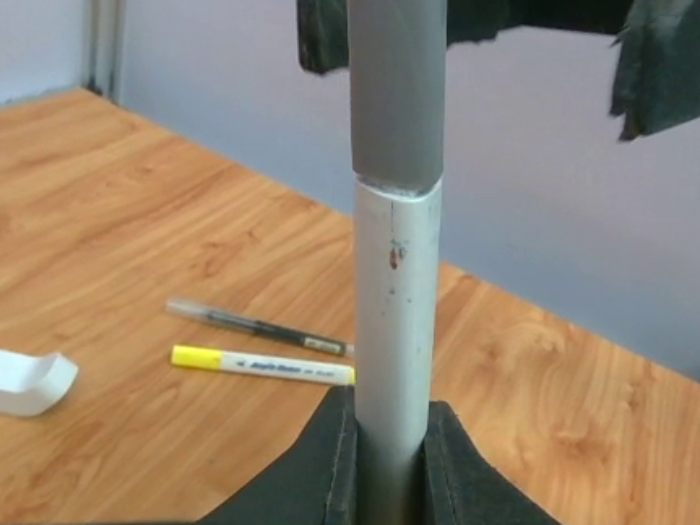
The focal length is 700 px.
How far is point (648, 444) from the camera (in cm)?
52.5
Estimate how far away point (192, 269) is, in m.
0.534
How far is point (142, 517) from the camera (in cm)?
35.5
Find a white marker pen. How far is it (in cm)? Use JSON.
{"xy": [390, 140], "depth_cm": 8.7}
